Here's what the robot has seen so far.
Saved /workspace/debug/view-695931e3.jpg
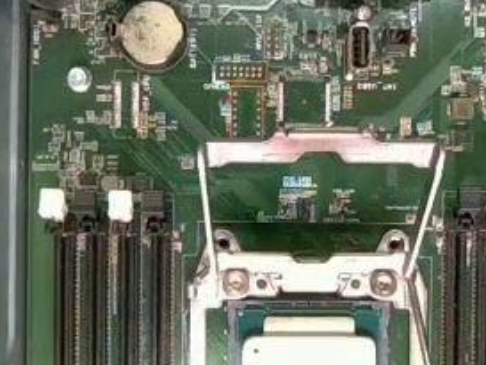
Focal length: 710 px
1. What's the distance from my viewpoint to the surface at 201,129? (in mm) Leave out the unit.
229
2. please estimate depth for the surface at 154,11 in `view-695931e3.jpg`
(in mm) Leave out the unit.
225
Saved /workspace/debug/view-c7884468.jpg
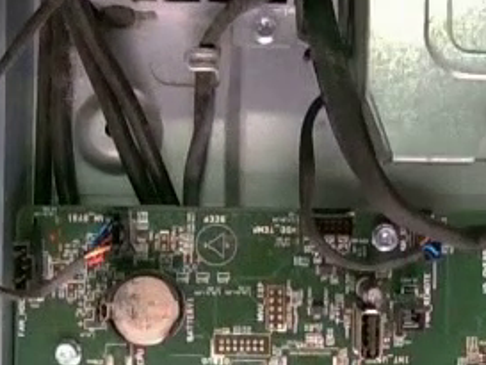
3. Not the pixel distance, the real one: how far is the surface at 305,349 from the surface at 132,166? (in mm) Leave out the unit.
77
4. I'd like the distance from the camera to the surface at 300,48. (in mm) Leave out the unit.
227
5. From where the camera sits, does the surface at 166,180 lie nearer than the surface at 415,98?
No
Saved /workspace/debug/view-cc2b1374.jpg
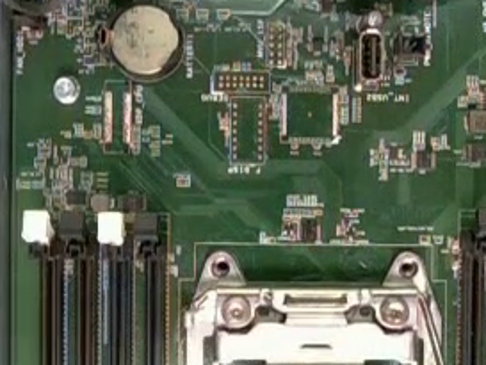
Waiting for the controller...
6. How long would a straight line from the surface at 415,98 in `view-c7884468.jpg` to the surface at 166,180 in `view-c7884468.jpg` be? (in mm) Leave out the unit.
112
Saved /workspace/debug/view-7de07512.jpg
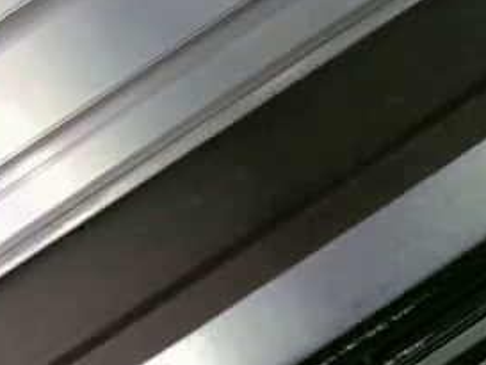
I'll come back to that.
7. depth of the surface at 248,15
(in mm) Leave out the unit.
226
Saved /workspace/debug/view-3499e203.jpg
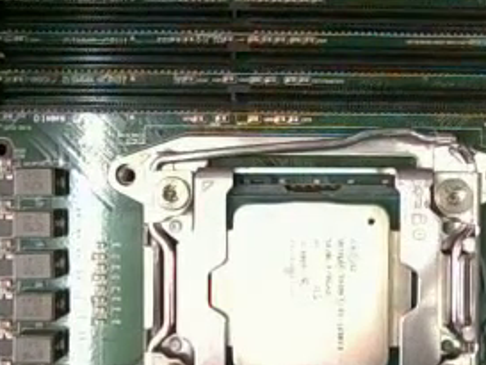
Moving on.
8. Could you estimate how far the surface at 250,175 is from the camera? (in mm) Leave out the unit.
178
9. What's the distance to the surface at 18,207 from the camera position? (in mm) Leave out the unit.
182
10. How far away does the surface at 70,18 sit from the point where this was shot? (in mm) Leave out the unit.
181
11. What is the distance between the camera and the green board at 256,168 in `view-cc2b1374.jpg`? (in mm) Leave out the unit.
211
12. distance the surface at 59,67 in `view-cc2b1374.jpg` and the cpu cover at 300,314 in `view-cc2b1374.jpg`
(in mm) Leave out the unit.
102
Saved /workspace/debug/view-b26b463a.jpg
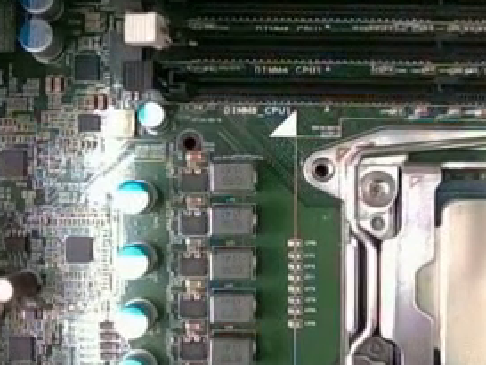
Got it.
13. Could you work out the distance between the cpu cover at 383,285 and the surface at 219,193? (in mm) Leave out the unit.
45
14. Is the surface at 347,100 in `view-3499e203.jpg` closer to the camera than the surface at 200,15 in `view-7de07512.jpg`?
Yes
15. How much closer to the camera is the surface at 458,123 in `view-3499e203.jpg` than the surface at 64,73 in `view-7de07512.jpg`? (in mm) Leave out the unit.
52
